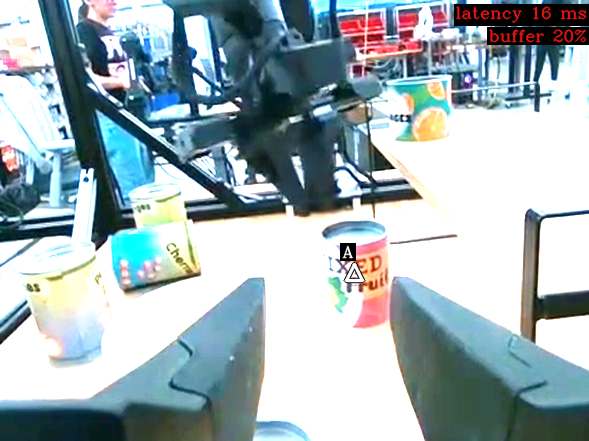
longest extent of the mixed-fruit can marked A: 0.103 m
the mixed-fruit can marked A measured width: 0.059 m
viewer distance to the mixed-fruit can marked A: 0.413 m
